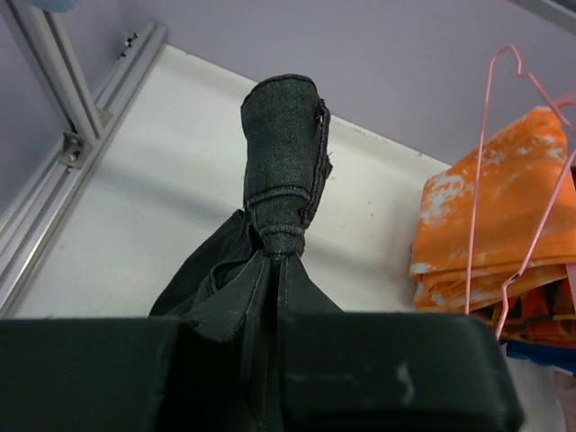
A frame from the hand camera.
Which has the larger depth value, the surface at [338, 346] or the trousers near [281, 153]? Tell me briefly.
The trousers near [281, 153] sits farther back.

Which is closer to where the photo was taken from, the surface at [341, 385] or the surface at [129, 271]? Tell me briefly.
That's the surface at [341, 385].

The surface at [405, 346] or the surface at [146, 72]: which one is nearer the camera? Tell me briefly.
The surface at [405, 346] is closest.

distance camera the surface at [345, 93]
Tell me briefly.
Somewhere near 74.2 cm.

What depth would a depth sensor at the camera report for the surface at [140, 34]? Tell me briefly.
About 70.0 cm from the camera.

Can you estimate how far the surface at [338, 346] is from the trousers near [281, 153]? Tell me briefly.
The distance is about 13.7 cm.

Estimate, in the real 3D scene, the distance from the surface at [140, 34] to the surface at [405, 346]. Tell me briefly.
Best guess: 83.2 cm.

